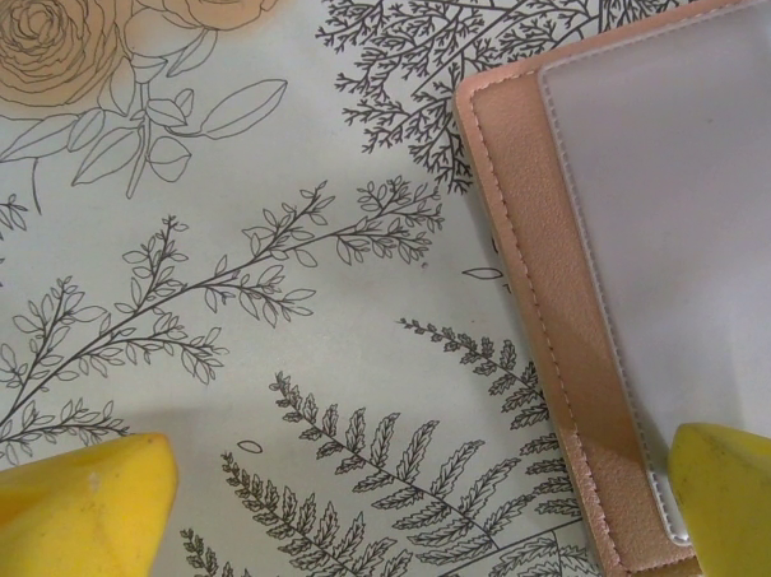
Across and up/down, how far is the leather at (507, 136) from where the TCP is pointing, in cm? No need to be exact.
Right: 2 cm / up: 5 cm.
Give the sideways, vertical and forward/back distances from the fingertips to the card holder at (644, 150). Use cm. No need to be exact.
Right: 4 cm / up: 5 cm / forward: 3 cm.
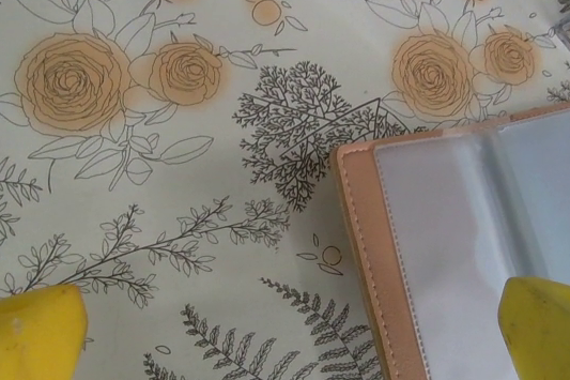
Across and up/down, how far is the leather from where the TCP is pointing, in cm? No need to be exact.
Right: 3 cm / down: 4 cm.
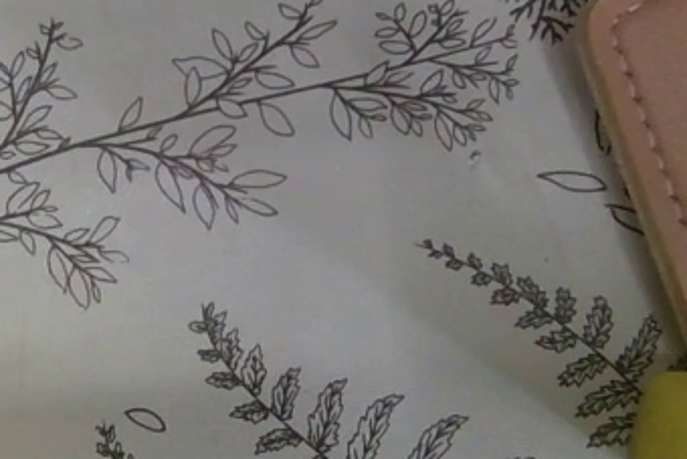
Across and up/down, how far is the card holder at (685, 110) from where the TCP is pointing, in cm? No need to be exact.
Right: 5 cm / up: 4 cm.
